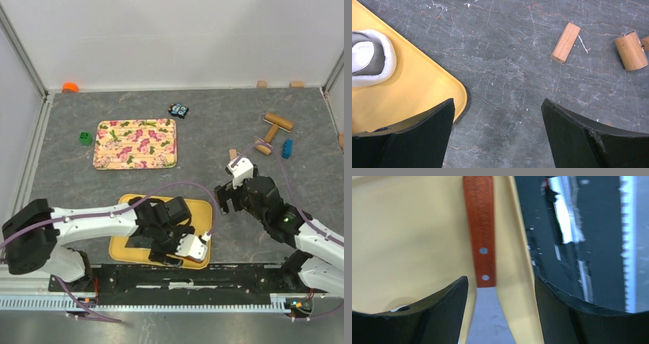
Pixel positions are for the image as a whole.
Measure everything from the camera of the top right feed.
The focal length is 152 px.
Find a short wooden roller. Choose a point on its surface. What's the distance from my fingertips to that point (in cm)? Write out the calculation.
Where the fingertips would meet: pixel (498, 101), depth: about 15.0 cm
Short wooden roller: pixel (631, 50), depth: about 25.1 cm
Ahead = object depth - fingertip depth = 25.1 - 15.0 = 10.1 cm
Right of the fingertips: about 22.2 cm
Down from the fingertips: about -7.4 cm
Straight-line distance = sqrt(ahead^2 + right^2 + down^2) = sqrt(10.1^2 + 22.2^2 + (-7.4)^2) = 25.5 cm
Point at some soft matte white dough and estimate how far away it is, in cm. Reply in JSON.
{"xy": [387, 59], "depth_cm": 23.4}
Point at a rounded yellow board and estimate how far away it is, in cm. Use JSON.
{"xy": [422, 88], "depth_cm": 24.9}
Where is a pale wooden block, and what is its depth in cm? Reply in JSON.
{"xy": [566, 43], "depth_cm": 26.6}
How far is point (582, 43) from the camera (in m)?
0.28
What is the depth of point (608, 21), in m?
0.30
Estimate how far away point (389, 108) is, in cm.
24.0
